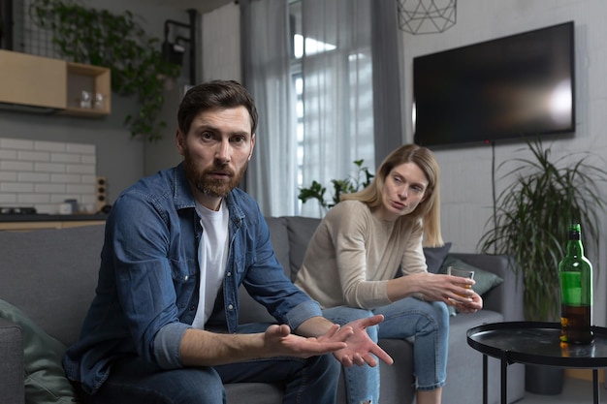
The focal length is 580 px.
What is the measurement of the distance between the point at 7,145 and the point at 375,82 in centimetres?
292

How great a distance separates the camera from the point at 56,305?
1.74 m

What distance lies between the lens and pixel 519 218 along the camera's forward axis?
297 cm

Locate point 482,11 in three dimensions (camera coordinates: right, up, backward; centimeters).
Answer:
(110, 118, -357)

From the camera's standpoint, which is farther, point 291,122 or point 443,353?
point 291,122

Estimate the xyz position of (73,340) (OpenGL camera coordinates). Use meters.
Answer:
(-0.70, -0.42, -1.75)

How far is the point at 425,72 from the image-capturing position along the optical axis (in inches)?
150

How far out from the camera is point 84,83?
16.4 ft

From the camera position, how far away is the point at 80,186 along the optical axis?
501 cm

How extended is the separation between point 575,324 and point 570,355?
16 centimetres

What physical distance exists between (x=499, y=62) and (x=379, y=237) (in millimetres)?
1803

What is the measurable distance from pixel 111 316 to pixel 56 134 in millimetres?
3962

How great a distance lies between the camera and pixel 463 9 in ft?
12.0

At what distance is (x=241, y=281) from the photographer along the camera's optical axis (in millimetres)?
1697

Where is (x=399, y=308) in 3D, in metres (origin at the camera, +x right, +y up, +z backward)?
(0.35, -0.39, -2.09)

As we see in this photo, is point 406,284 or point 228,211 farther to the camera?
point 406,284

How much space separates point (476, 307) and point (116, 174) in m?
4.25

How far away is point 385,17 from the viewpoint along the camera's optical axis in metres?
3.96

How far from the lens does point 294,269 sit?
2639 mm

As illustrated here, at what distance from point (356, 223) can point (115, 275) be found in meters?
1.01

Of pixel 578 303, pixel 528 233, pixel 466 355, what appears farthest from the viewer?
pixel 528 233

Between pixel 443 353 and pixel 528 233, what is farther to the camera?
pixel 528 233

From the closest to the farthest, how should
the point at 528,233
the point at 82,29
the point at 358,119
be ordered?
the point at 528,233, the point at 358,119, the point at 82,29
